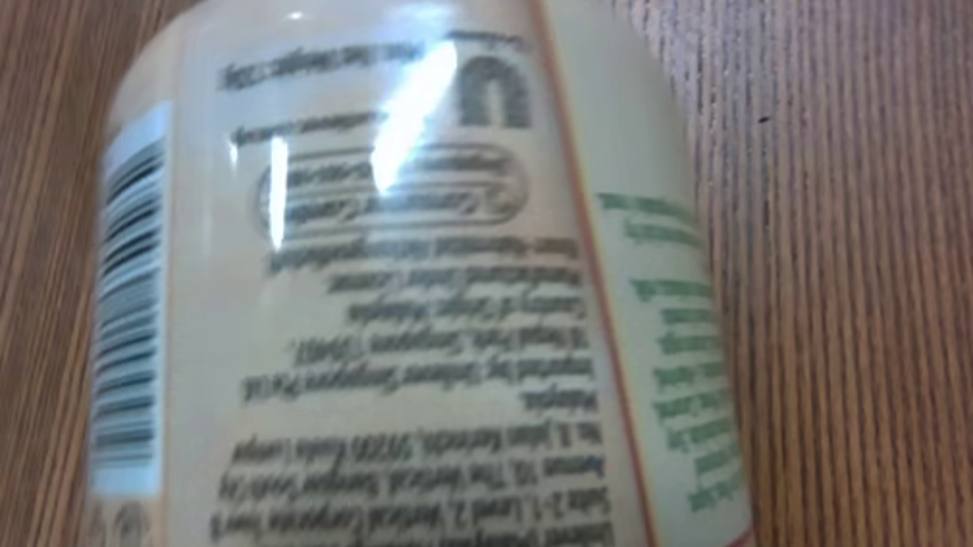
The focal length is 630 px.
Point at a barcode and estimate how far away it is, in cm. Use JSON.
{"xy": [128, 418], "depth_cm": 5.8}
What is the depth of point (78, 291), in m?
0.119
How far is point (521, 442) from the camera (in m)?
0.051
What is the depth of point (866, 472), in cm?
9.8
